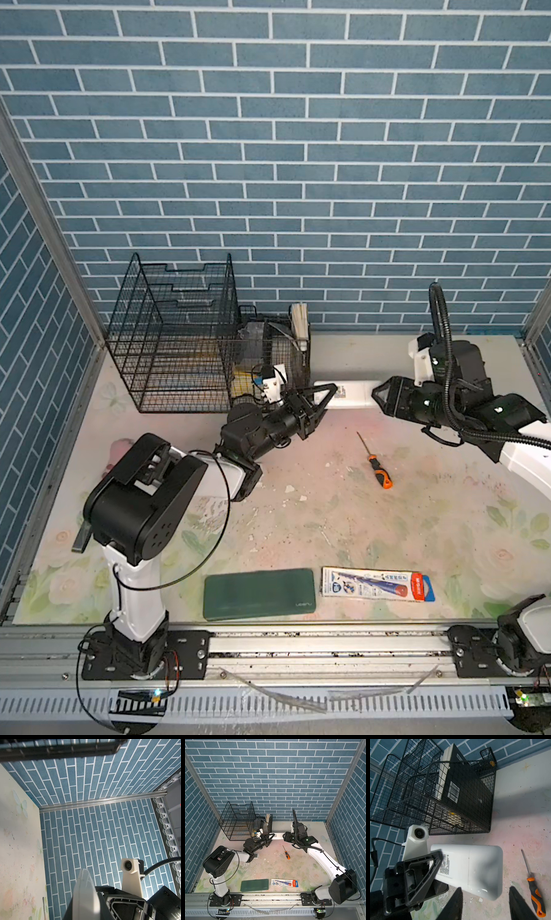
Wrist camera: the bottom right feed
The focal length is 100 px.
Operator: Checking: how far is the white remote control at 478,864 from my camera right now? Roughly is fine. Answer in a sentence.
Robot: The camera is separated from the white remote control at 478,864 by 11 cm.
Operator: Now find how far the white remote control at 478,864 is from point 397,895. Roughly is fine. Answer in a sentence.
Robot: The Euclidean distance from point 397,895 to the white remote control at 478,864 measures 14 cm.
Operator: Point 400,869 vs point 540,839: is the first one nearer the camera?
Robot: Yes
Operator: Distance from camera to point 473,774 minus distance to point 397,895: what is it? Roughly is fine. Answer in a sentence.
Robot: The depth of point 473,774 minus the depth of point 397,895 comes out to 14 cm.
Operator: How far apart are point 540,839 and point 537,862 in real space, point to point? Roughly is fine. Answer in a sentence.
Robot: The segment joining point 540,839 and point 537,862 has a length of 6 cm.
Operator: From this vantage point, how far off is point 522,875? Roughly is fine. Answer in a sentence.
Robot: The range from the camera to point 522,875 is 25 cm.
